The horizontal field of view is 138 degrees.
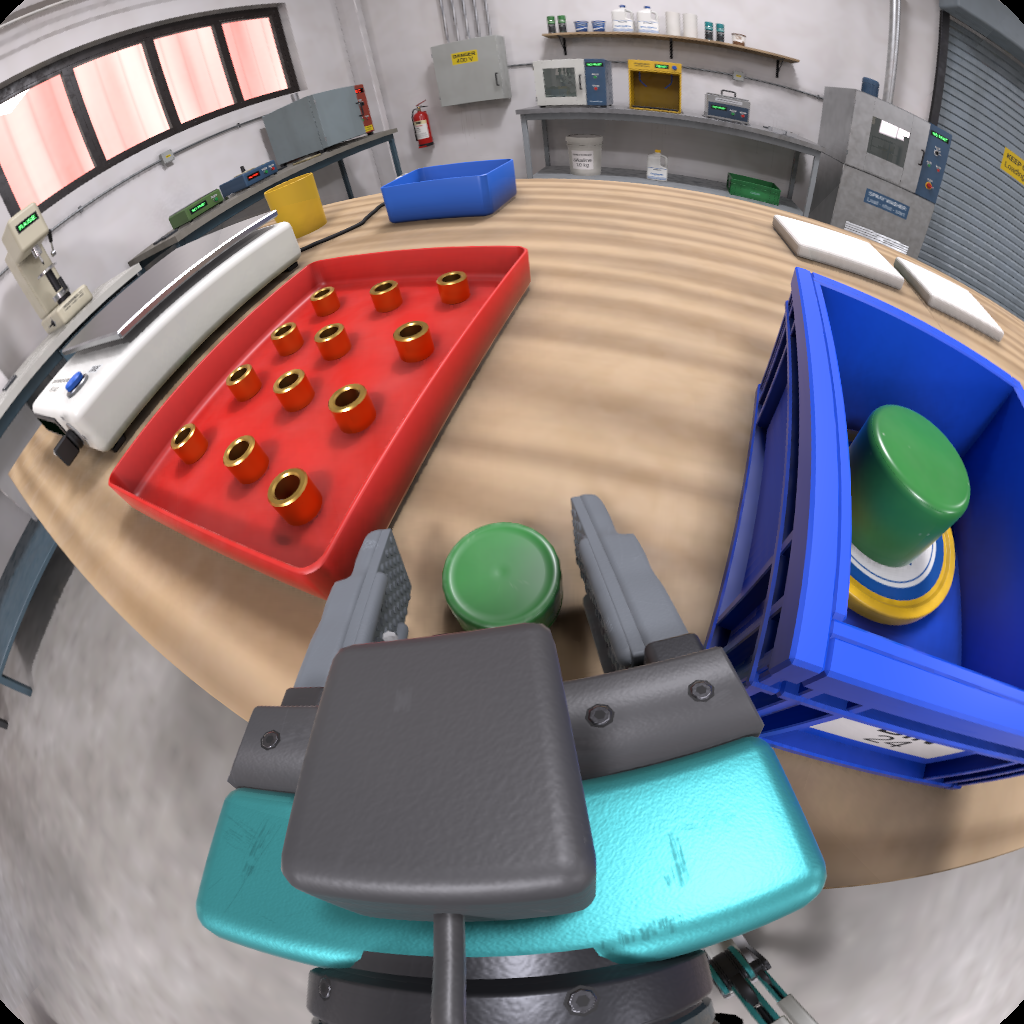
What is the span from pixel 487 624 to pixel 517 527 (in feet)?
0.137

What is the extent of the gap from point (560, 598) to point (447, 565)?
46mm

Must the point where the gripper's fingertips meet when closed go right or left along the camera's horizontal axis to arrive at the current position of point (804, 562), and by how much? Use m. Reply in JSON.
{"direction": "right", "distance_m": 0.074}

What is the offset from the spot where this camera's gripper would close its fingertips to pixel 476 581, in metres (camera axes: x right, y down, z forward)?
(-0.004, 0.014, 0.002)

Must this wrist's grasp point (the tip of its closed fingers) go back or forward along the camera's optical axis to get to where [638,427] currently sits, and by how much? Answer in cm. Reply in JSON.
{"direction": "forward", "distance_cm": 6.6}

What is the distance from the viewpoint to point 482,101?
2.609 meters

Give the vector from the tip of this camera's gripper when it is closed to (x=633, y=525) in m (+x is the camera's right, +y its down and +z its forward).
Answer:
(0.065, -0.006, 0.033)

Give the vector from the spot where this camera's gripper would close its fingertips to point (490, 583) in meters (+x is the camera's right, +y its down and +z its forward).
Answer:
(0.001, 0.015, 0.001)

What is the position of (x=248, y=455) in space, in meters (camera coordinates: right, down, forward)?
(-0.155, -0.033, 0.216)

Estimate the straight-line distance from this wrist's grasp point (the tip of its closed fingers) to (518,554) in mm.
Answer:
15

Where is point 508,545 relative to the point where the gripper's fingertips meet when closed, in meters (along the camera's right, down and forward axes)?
(0.008, 0.001, 0.010)

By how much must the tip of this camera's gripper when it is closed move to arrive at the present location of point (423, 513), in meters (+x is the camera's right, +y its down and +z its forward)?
(-0.034, -0.011, 0.049)

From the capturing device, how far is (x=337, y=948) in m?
0.031

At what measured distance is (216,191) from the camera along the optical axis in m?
1.529

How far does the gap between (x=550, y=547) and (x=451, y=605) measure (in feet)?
0.144

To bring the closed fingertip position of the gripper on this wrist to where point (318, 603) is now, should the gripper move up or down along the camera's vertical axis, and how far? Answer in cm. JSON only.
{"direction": "down", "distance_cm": 3.1}

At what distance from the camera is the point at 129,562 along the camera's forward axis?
213mm

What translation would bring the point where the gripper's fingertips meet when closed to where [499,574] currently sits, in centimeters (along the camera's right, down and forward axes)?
(0.5, 1.2, 0.3)

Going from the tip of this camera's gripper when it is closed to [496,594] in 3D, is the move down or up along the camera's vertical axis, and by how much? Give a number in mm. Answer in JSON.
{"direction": "down", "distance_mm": 19}

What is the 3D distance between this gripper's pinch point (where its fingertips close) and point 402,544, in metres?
0.059
